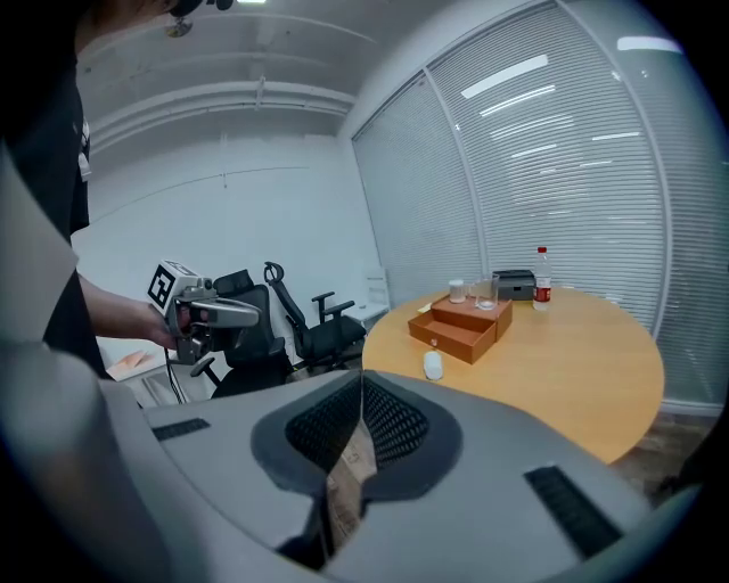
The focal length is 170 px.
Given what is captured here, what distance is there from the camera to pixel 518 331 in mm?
408

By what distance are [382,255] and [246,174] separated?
5.385 feet

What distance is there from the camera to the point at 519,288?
0.576 m

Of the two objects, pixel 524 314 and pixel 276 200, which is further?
pixel 276 200

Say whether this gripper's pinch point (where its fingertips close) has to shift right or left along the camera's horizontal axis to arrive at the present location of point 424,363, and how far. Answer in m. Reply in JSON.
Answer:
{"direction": "right", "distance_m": 0.151}

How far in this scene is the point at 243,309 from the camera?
0.225 meters

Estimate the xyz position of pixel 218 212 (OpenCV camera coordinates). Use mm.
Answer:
(-1370, -702, 1234)

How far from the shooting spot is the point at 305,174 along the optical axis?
1.625 metres

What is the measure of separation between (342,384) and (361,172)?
2042 mm

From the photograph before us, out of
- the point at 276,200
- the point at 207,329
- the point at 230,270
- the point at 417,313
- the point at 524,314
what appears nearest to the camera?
the point at 207,329

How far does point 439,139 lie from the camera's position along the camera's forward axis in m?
0.916

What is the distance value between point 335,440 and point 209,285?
0.319m

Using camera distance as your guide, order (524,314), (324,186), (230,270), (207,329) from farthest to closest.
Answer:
(324,186)
(230,270)
(524,314)
(207,329)

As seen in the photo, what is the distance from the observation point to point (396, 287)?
1753 millimetres

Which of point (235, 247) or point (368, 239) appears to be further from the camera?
point (368, 239)

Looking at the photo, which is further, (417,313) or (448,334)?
(417,313)

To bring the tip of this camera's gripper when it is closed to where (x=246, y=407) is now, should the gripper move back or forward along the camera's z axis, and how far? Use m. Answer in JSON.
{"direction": "back", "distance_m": 0.056}

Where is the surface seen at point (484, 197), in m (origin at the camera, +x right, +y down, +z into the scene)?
(0.719, -0.543, 0.844)

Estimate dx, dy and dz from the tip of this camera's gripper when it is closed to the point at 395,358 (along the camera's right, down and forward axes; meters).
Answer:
(0.095, 0.150, 0.362)

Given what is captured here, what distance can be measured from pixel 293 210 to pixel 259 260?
607mm

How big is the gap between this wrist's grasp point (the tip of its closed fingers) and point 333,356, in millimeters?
1549

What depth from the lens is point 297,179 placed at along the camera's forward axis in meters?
1.586

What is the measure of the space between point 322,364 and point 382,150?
212.8 centimetres

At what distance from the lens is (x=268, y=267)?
1180 mm

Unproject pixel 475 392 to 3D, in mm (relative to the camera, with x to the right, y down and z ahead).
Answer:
(223, 213, 281)

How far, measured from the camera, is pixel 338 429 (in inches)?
2.92

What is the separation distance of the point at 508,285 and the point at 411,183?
1.057m
